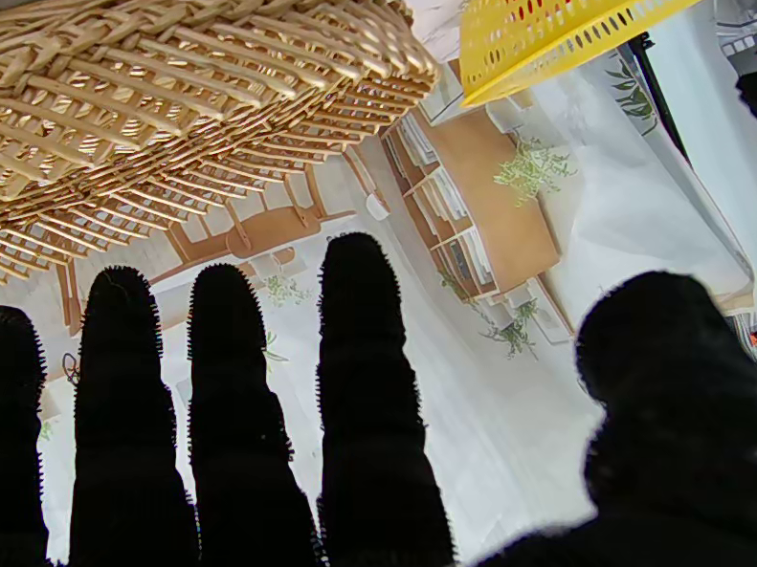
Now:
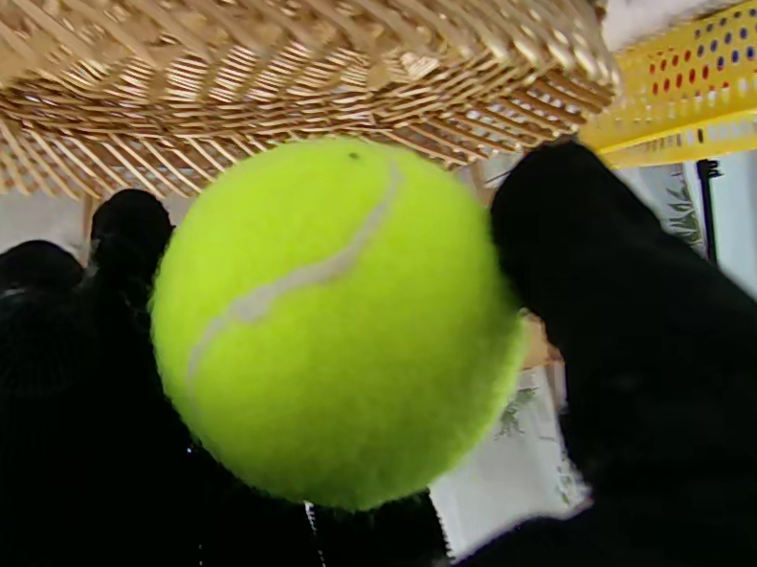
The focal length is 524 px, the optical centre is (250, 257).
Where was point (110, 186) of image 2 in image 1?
[52, 258]
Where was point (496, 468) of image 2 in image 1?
[516, 385]
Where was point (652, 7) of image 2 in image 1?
out of view
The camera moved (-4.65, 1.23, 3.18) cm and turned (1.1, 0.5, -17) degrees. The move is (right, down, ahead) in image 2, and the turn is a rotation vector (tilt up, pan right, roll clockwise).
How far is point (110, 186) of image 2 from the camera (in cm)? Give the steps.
Match in image 1: (52, 258)
Lens distortion: small
Corrected for the turn = (52, 258) rotated by (-1.1, -0.5, 17) degrees = (54, 209)
Disparity in x = 54 - 110 = -56 px
Pixels from centre = 54 - 250 = -196 px
Depth = (focal length * move right - pixels from centre * move ahead) / disparity = (524 * (-4.65) - (-196) * 3.18) / (-56) = (-2436.6 - (-623.28)) / (-56) = -1813.32 / (-56) = 32.4 cm
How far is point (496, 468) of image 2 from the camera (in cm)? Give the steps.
Match in image 1: (516, 385)
Lens distortion: small
Corrected for the turn = (516, 385) rotated by (-1.1, -0.5, 17) degrees = (461, 467)
Disparity in x = 461 - 496 = -35 px
Pixels from centre = 461 - 250 = 211 px
Depth = (focal length * move right - pixels from centre * move ahead) / disparity = (524 * (-4.65) - 211 * 3.18) / (-35) = (-2436.6 - 670.98) / (-35) = -3107.58 / (-35) = 88.8 cm
